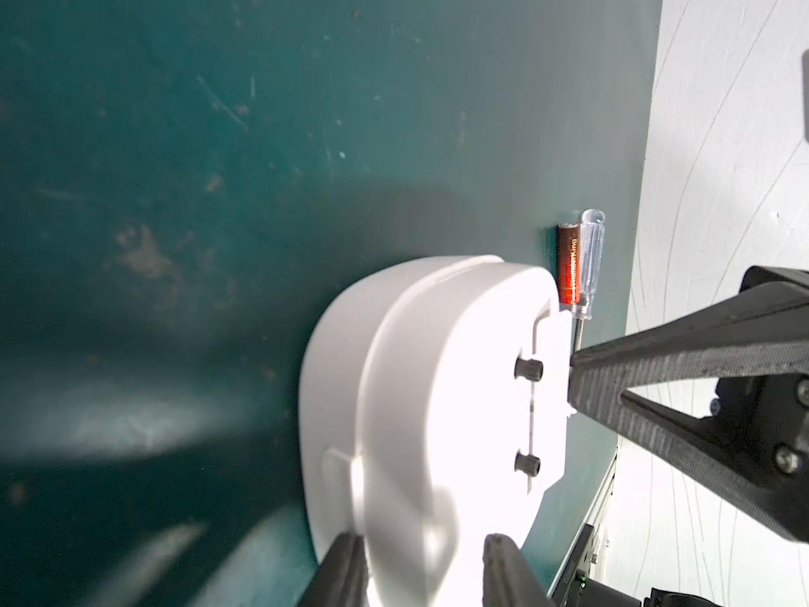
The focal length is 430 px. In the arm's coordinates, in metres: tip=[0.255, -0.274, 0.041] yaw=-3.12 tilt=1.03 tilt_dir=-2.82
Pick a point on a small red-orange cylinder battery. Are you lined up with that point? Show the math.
Small red-orange cylinder battery: pixel (567, 232)
Where the gripper would land if lowered straight down: (426, 560)
Gap right in the picture ≈ 0.201 m
Gap up in the picture ≈ 0.063 m
Picture right, in the arm's axes = (cos(yaw), sin(yaw)) = (cos(-3.12), sin(-3.12)) = (-1.000, -0.022)
Picture up, in the arm's axes = (-sin(yaw), cos(yaw)) = (0.022, -1.000)
Move = gap right * picture right + gap up * picture up = 0.201 * (-1.000, -0.022) + 0.063 * (0.022, -1.000) = (-0.200, -0.067) m
New position = tip + move = (0.255, -0.274) + (-0.200, -0.067) = (0.055, -0.341) m
Distance to move = sqrt((-0.200)^2 + (-0.067)^2) = 0.211 m
Lined up (within 0.02 m)? 0.211 >= 0.02, so no
